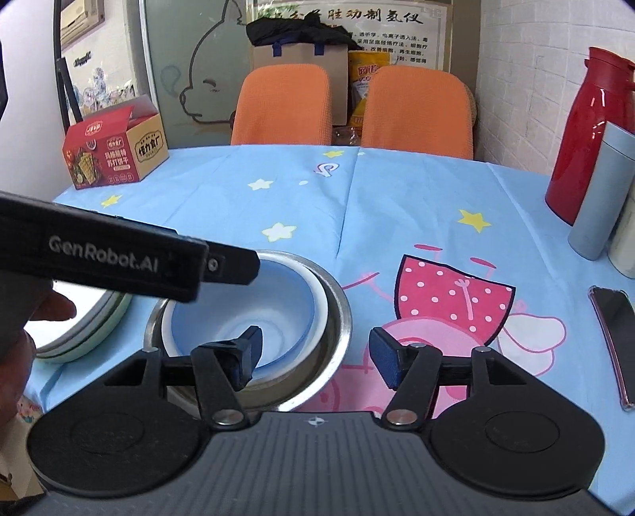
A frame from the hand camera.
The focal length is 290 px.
the depth at pixel x=526, y=60 (centimetres)? Answer: 56.9 centimetres
the depth at the steel bowl at x=337, y=317 (centimetres)? Answer: 16.6 centimetres
the depth at the greenish plate at x=97, y=332 (centimetres)? Answer: 21.1 centimetres
the depth at the white bowl at x=319, y=310 (centimetres)? Answer: 16.3 centimetres
the depth at pixel x=426, y=93 (centimetres)? Answer: 82.1 centimetres
the depth at the red snack box at x=115, y=144 (centimetres)? Answer: 44.7 centimetres
Is the distance from the camera to pixel x=274, y=173 greater than the distance to the blue bowl at x=245, y=314? True or false? Answer: True
